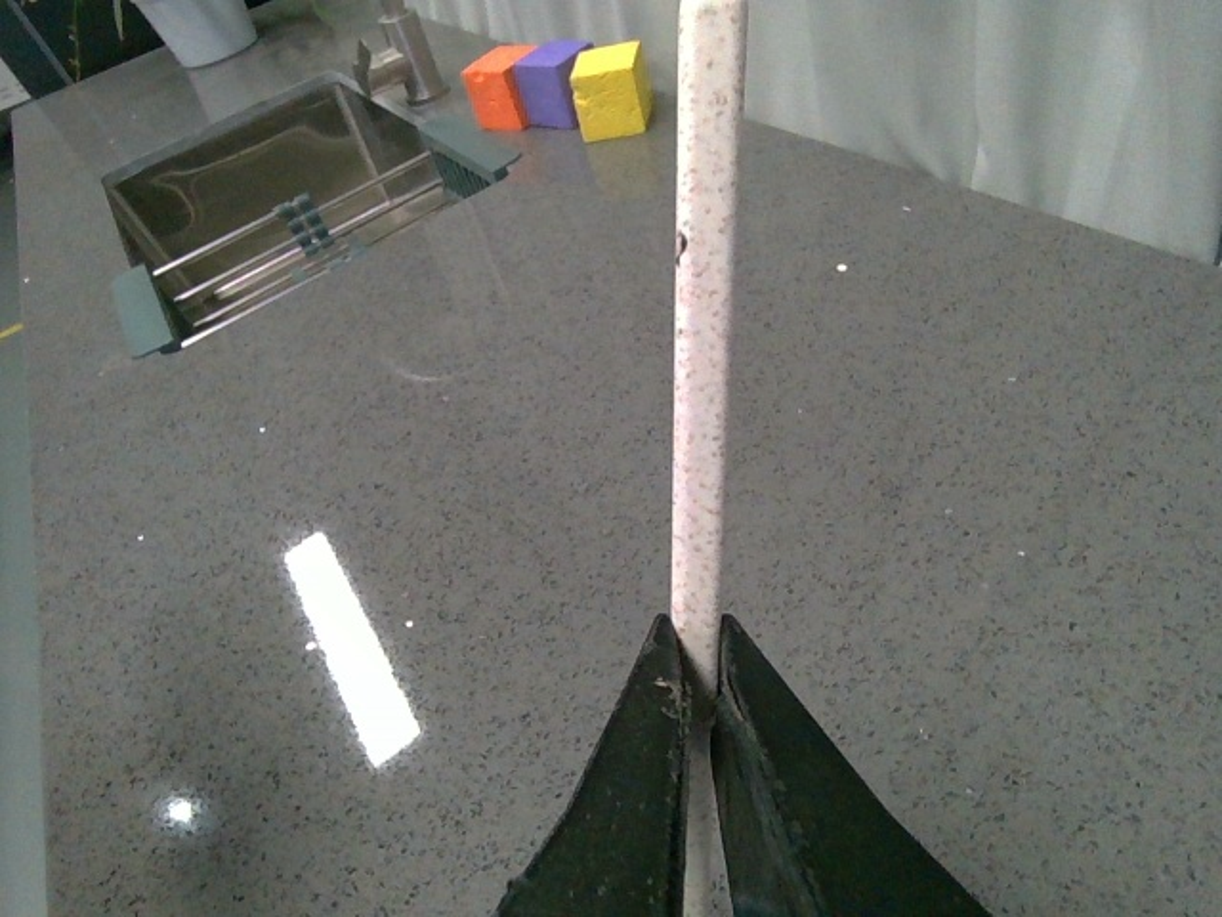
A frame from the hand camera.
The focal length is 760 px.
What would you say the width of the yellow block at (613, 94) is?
0.071 m
